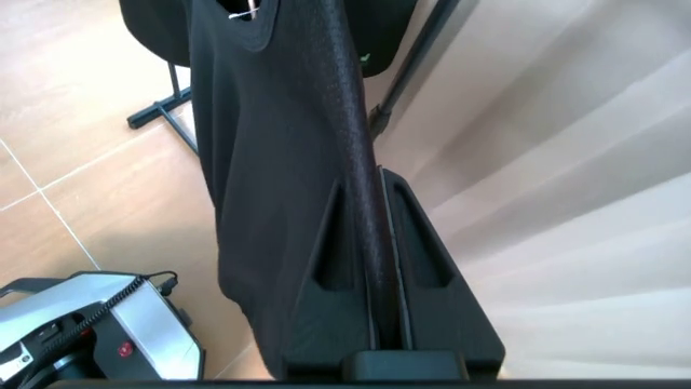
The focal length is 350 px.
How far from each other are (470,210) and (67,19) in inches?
62.72

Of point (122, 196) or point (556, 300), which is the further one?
point (122, 196)

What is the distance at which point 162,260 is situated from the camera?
43.04 inches

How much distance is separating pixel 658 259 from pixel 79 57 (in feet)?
5.83

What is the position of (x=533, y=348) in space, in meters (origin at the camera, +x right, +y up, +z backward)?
(0.582, -0.469, -1.059)

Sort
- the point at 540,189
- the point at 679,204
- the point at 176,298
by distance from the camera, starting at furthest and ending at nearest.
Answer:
1. the point at 176,298
2. the point at 540,189
3. the point at 679,204

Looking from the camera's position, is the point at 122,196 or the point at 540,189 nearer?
the point at 540,189

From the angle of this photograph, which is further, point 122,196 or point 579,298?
point 122,196

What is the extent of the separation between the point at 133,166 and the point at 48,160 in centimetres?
24.7

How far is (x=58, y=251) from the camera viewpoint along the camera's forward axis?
1020 mm

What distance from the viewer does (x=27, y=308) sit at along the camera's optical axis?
2.515 ft

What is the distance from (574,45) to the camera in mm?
536

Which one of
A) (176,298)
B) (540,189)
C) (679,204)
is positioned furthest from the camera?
(176,298)

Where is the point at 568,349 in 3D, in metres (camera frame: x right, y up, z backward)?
(0.616, -0.423, -0.947)

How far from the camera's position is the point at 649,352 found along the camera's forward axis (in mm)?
757

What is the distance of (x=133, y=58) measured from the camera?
130.9 cm

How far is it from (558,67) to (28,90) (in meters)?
1.55

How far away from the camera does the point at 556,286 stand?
84.5 cm

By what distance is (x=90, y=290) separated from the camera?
2.653ft

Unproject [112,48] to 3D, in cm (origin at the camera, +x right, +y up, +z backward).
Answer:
(-87.9, 56.0, -130.3)

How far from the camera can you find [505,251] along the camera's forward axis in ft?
2.96

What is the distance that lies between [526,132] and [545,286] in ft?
1.42

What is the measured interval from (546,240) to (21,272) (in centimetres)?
139.5
